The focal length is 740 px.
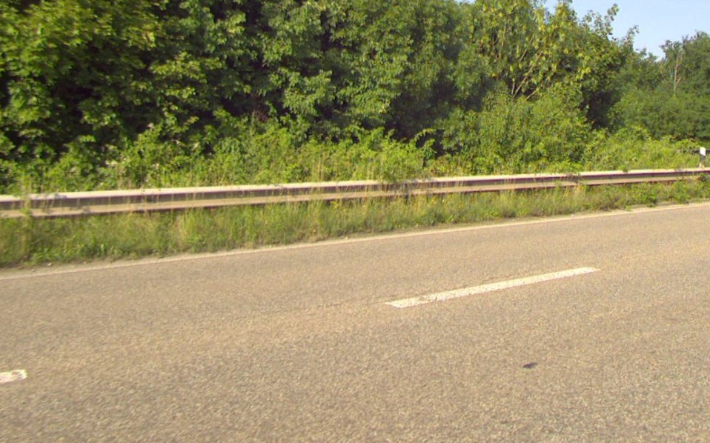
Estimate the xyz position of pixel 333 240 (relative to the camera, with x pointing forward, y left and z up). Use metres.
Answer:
(10.39, 0.28, -0.24)

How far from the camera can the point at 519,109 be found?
16.2 metres

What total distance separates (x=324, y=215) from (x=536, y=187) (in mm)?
5368

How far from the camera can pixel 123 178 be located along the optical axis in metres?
11.2

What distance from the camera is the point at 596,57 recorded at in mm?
21552

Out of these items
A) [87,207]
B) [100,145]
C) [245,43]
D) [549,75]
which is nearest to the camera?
[87,207]

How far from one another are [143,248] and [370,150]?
598 centimetres

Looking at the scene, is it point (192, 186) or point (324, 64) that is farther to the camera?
point (324, 64)

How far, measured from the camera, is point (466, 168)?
14774mm

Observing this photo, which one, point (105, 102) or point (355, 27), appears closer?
point (105, 102)

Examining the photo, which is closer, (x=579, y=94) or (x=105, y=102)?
(x=105, y=102)

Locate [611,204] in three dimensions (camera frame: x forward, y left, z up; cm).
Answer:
(1492, -527, 33)

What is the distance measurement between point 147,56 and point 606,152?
10349 mm

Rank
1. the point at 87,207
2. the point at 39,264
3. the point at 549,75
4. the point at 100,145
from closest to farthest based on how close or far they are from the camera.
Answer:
the point at 39,264, the point at 87,207, the point at 100,145, the point at 549,75

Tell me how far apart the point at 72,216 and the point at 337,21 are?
862cm

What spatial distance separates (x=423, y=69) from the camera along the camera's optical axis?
14852 mm

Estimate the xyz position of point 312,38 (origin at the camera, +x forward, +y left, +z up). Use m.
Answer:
(15.84, 0.93, 3.86)

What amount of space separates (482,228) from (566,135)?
243 inches

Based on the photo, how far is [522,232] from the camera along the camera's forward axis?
36.5 feet

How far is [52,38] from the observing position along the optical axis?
10476mm

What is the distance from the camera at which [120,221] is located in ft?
30.8

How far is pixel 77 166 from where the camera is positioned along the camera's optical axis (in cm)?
1094

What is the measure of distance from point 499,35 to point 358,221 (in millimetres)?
10391
